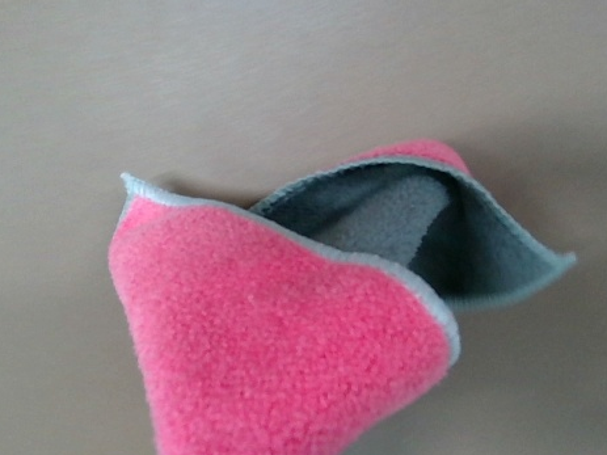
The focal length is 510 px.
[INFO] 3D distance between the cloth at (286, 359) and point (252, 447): 0.022 meters.
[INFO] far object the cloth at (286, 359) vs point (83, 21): Point (83, 21).
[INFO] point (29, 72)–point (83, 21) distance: 0.032 meters.
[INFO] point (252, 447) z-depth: 0.101 meters.
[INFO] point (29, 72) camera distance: 0.210 meters.
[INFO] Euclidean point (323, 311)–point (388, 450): 0.132 meters.
